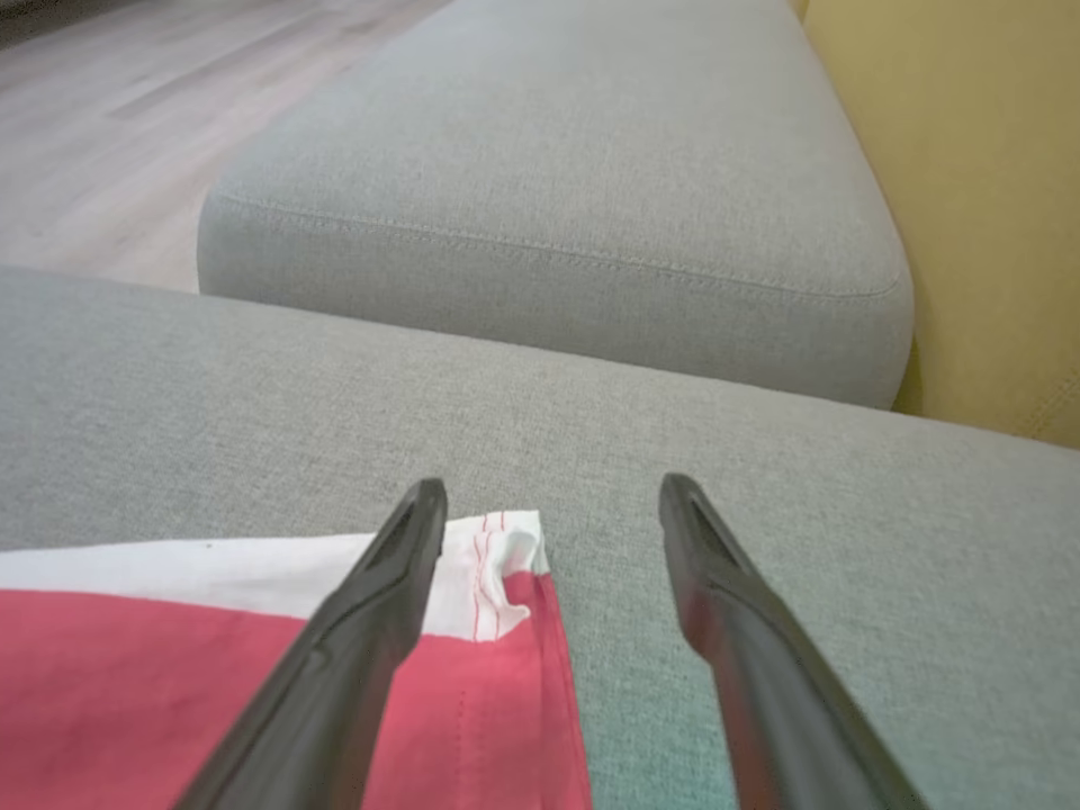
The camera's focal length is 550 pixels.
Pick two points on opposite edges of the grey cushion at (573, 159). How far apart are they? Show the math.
Actual span ≈ 50.3 cm
Opposite edges: (291, 112), (887, 213)
Apparent span = √((887 - 291)² + (213 - 112)²) = 604 px
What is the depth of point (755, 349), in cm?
38.6
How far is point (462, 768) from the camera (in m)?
0.121
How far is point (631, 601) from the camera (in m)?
0.159
